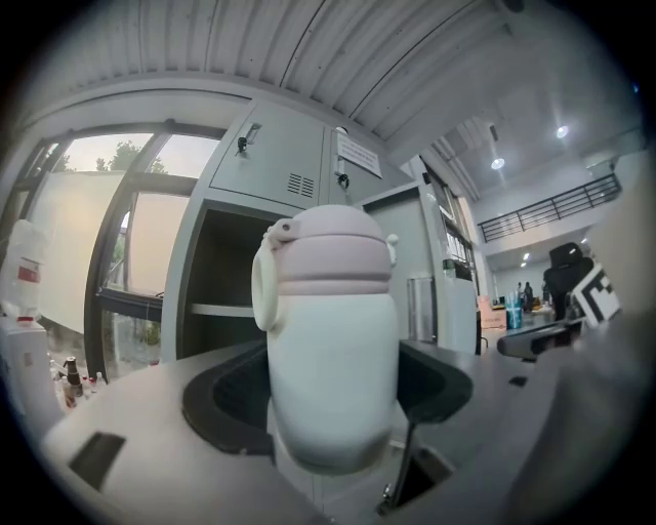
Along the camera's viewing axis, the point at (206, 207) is 10.5 inches out.
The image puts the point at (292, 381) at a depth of 2.2 inches.
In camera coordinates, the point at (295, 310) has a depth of 2.4 inches.
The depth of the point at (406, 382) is 2.5 inches.
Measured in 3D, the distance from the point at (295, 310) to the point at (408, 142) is 72.7 inches.
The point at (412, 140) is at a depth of 46.0 inches.
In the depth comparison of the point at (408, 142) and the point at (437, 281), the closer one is the point at (437, 281).
